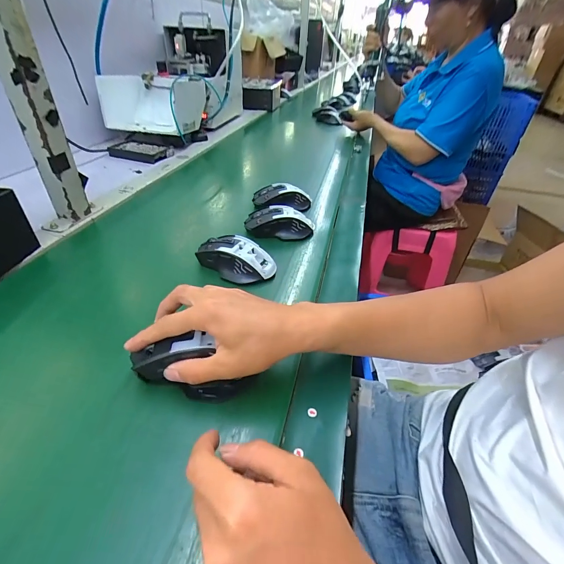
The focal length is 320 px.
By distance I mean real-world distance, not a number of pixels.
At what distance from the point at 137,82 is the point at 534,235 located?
181.6 centimetres

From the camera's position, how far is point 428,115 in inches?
36.67

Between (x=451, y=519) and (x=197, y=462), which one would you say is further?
(x=451, y=519)

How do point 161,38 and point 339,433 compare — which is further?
point 161,38

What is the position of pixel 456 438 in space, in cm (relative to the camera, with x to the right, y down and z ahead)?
(19.8, 17.8, 36.2)

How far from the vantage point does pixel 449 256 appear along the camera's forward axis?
1204 millimetres

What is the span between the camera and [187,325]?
27.4 centimetres

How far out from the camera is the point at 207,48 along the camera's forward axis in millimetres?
1066

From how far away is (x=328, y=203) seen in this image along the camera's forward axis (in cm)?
64.8

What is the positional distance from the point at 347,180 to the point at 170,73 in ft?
2.213

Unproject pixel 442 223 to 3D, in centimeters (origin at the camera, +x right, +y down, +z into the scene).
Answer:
(57.5, -21.2, 114.2)

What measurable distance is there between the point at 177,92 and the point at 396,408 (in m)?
0.848

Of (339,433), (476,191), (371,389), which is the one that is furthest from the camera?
(476,191)

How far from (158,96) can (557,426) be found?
112.5cm

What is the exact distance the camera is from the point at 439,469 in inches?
13.99

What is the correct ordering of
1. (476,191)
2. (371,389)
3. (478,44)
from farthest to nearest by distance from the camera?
(476,191)
(478,44)
(371,389)

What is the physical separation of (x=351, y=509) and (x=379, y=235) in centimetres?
99.0

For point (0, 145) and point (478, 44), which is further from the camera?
point (478, 44)

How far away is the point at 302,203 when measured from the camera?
61.6cm

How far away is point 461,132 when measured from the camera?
0.906m

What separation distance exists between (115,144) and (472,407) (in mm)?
986

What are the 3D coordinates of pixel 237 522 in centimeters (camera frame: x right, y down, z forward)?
(-2.2, 12.1, 16.0)

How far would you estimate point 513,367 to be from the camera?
390mm
